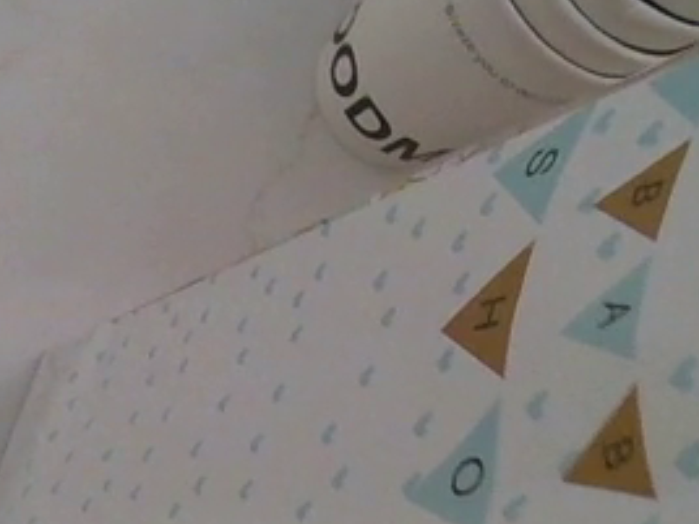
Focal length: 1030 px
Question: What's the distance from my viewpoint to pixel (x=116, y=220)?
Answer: Around 0.348 m

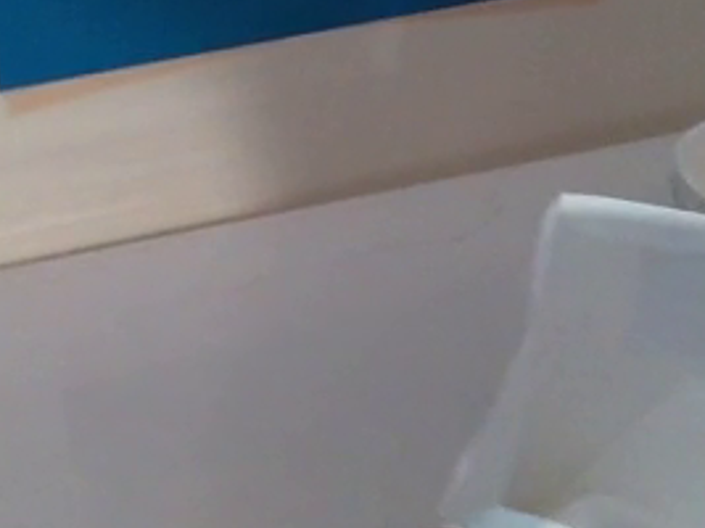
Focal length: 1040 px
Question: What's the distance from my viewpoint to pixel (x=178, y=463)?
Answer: Around 0.551 m

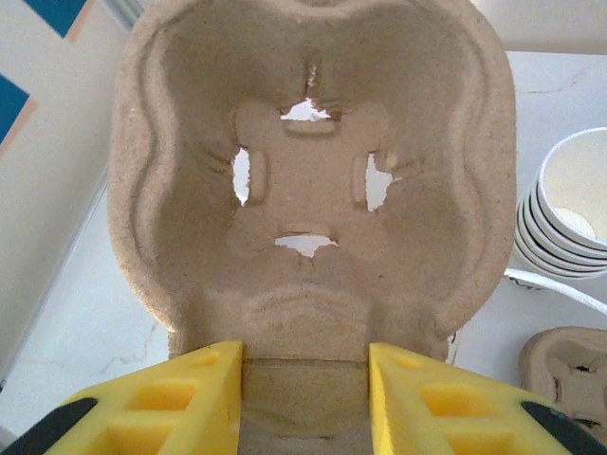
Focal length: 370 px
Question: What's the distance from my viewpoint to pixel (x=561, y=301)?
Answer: Around 0.390 m

